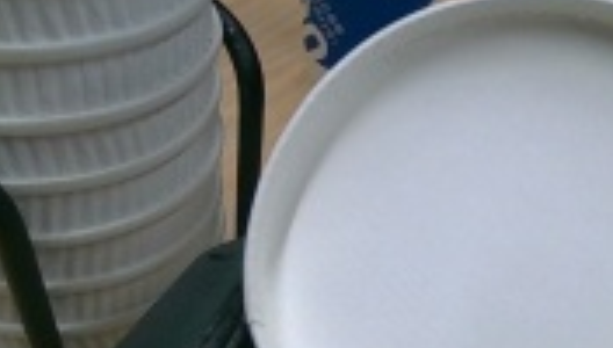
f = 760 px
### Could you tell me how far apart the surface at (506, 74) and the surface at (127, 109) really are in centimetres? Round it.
10 cm.

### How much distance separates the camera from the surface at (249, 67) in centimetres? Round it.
20 cm.

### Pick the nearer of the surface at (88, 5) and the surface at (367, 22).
The surface at (88, 5).

